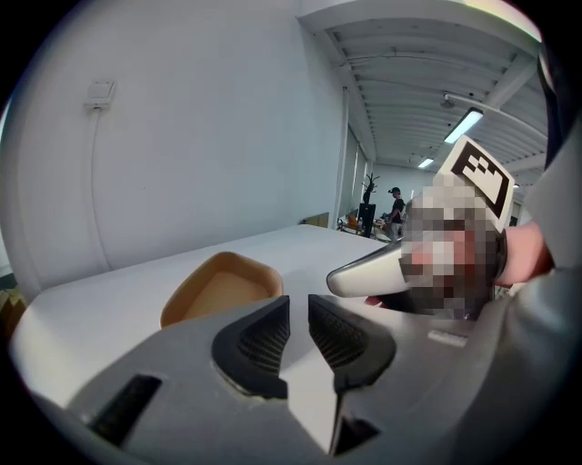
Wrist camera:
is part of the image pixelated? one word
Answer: yes
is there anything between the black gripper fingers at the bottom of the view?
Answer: no, there doesn't seem to be anything held between them.
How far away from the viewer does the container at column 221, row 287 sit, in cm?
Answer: 19.6
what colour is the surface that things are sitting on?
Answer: white
